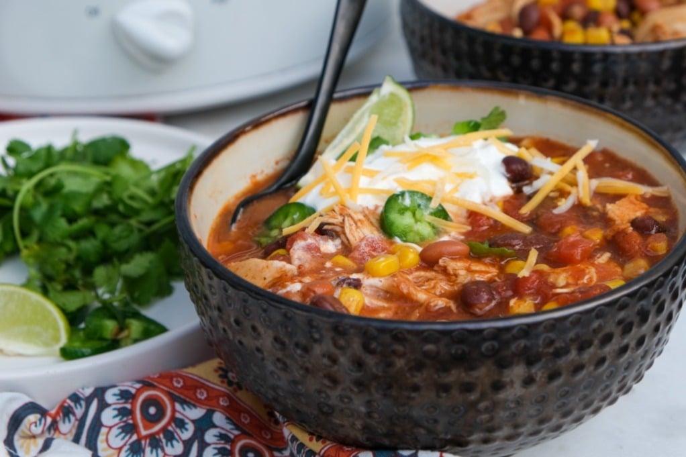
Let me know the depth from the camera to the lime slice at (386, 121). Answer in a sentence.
The z-distance from the camera to the lime slice at (386, 121) is 16.9 inches.
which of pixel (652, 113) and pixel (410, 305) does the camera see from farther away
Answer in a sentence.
Between pixel (410, 305) and pixel (652, 113), the one that lies farther from the camera is pixel (652, 113).
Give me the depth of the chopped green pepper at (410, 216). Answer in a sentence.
The distance between the lens and the chopped green pepper at (410, 216) is 14.8 inches.
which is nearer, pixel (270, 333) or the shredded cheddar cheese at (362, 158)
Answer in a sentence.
Of pixel (270, 333) and the shredded cheddar cheese at (362, 158), the camera is closer to pixel (270, 333).
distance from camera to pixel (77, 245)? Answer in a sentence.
Measured from the camera, pixel (77, 245) is 18.1 inches away.
